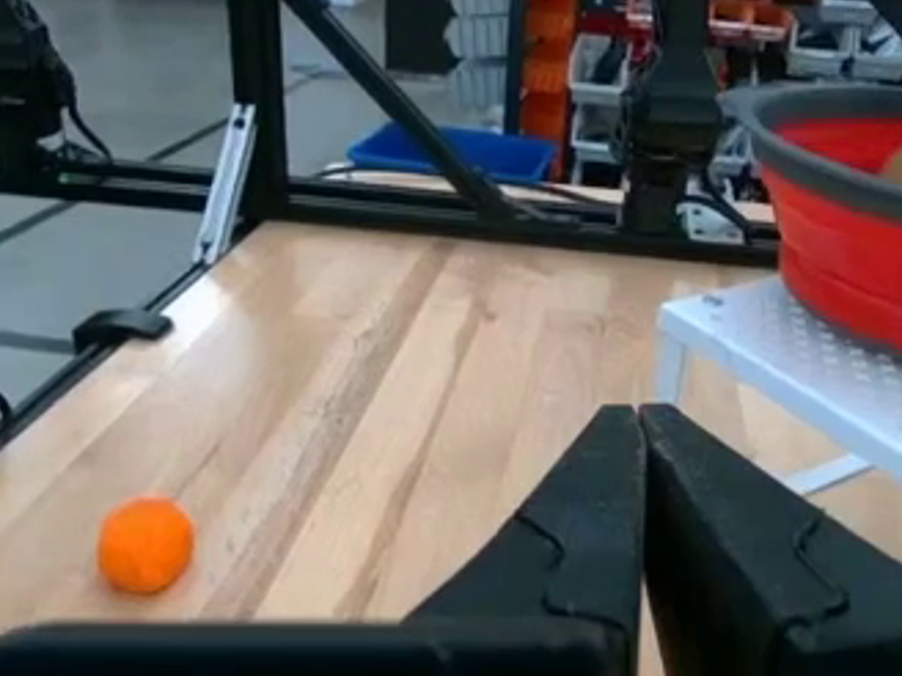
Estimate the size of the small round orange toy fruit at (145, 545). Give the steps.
Actual size ≈ 4.3 cm
Endpoints: (145, 498), (145, 594)
Size in the image = 594 - 498 = 96 px
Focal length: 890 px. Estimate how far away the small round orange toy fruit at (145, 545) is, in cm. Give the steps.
Distance = focal length × actual size / size in the image = 890 × 4.3 / 96 = 39.9 cm
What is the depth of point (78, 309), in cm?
235.7
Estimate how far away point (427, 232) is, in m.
0.820
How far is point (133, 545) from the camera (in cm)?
39.3
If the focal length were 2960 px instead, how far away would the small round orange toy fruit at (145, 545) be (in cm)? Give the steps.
Distance = focal length × actual size / size in the image = 2960 × 4.3 / 96 = 132.6 cm
